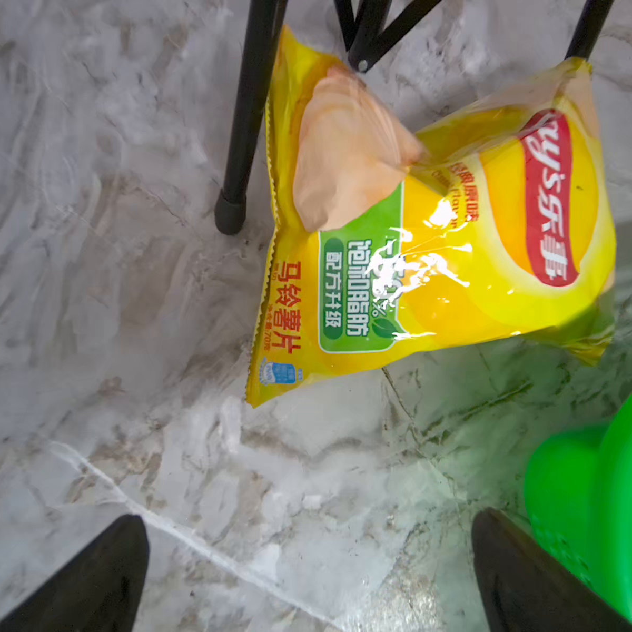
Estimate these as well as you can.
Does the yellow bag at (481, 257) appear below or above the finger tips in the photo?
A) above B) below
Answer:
A
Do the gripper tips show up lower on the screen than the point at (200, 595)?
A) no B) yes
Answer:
A
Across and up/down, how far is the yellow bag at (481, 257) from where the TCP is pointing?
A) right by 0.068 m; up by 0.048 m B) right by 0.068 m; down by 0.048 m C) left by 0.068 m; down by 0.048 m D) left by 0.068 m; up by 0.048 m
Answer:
A
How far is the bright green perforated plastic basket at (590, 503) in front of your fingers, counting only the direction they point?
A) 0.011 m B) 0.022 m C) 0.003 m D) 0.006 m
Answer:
B
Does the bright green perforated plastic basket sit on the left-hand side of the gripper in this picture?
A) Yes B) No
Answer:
B
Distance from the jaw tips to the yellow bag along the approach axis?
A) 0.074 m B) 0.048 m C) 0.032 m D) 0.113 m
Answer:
A
